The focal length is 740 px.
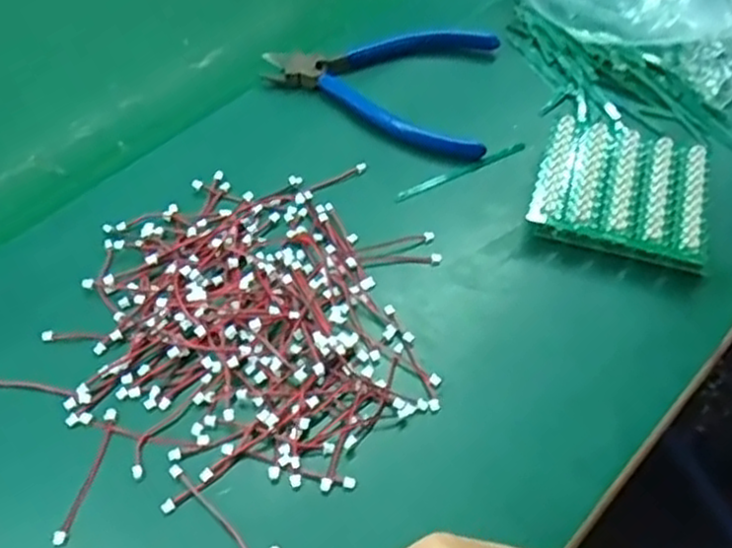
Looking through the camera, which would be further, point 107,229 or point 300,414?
point 107,229

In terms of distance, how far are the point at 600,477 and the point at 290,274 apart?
0.169 meters

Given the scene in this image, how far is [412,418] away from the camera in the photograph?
33.1cm

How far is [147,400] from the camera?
32.9cm

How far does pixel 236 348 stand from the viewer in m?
0.338

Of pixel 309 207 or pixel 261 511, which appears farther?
pixel 309 207

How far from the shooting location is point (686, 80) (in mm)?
465

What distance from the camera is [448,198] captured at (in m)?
0.409

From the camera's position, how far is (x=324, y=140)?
16.91 inches

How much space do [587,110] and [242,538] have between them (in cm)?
30.9

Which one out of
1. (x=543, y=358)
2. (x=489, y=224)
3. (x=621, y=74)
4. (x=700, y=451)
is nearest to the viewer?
(x=543, y=358)

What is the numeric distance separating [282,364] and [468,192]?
0.150 meters

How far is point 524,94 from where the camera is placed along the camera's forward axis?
46.7cm

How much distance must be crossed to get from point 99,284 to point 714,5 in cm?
40.5

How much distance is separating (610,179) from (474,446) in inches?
6.56

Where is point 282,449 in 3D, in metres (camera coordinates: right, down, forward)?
(-0.035, 0.075, 0.316)

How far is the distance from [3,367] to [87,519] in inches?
3.42

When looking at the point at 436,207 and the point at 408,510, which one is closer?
the point at 408,510

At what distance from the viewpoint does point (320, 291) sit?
36.2 centimetres

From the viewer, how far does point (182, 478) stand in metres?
0.309

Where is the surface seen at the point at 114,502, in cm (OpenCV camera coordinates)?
(-10.2, 9.3, 30.3)

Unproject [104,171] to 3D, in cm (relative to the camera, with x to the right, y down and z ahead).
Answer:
(-14.8, -5.8, 42.1)

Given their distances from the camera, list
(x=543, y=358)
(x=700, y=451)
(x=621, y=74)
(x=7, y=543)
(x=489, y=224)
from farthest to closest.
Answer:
(x=700, y=451), (x=621, y=74), (x=489, y=224), (x=543, y=358), (x=7, y=543)
